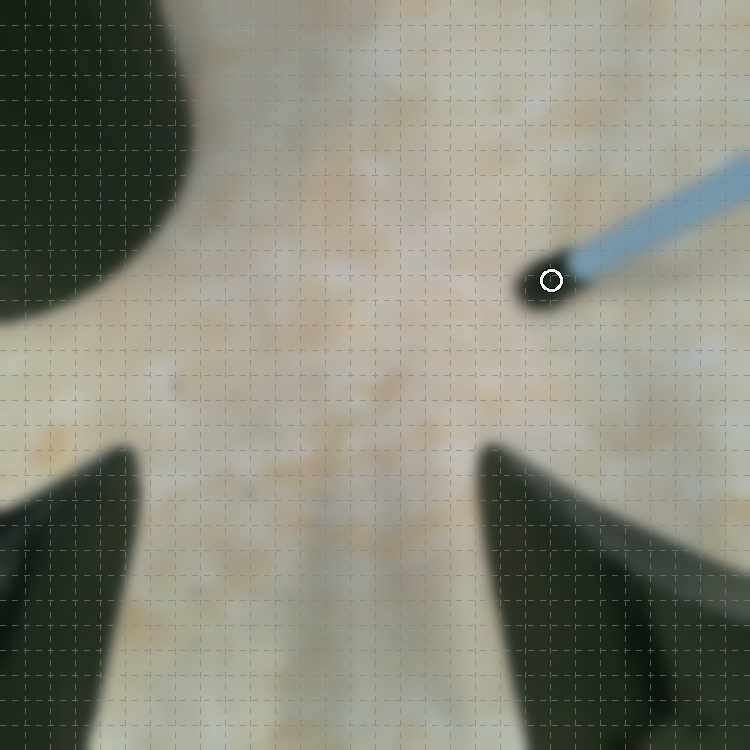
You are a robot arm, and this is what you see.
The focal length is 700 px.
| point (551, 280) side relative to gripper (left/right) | Right |
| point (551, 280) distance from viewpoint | 271 millimetres |
